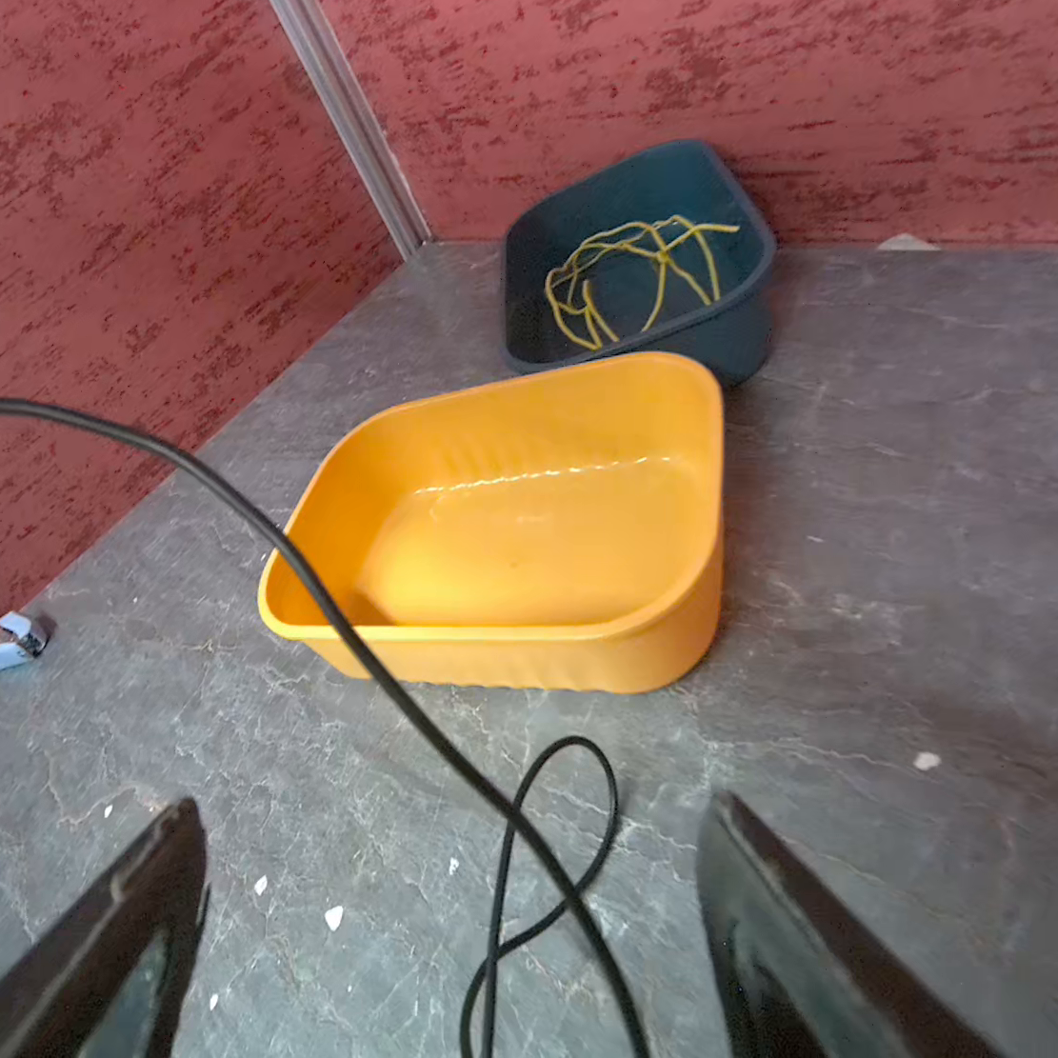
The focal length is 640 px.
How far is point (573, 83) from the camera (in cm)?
52.8
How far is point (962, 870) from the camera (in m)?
0.200
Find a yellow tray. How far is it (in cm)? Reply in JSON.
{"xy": [506, 528], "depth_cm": 39.2}
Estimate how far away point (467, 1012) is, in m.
0.236
